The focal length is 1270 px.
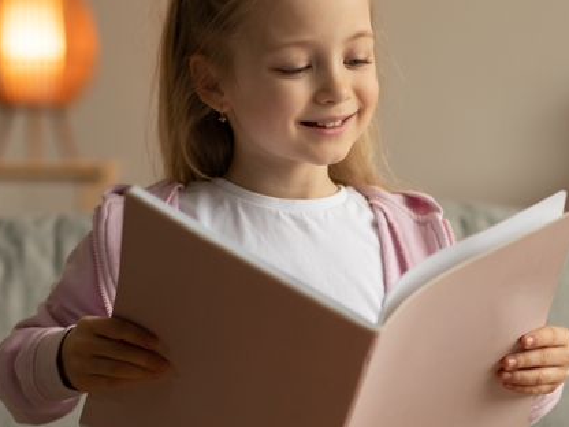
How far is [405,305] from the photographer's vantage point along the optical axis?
2.58 feet

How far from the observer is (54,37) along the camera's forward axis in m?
3.85

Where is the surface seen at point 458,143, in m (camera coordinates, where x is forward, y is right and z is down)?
(4.20, 0.58, -0.23)

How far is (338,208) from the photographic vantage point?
48.2 inches

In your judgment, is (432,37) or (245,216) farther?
(432,37)

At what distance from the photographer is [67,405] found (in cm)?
113

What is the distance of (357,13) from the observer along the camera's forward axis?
3.66 ft

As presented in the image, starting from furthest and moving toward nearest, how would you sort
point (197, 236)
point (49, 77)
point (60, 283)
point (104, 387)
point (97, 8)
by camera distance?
point (97, 8)
point (49, 77)
point (60, 283)
point (104, 387)
point (197, 236)

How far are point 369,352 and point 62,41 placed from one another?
10.5ft

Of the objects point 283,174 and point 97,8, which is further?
point 97,8

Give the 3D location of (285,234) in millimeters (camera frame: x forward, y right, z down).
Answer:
(1186, 1, 20)

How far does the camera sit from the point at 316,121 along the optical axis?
110 cm

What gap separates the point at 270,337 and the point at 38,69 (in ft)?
10.4

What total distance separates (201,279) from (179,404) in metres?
0.13

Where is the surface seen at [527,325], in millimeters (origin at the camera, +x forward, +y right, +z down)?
(958, 185, 85)

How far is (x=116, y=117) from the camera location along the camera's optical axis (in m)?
4.62

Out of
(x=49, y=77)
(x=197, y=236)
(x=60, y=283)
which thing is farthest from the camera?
(x=49, y=77)

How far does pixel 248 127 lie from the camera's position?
3.72 feet

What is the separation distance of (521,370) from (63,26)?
10.1 ft

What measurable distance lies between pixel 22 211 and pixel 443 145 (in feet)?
5.18

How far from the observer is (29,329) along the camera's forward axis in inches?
43.2

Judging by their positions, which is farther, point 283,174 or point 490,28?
point 490,28

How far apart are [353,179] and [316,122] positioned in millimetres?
200
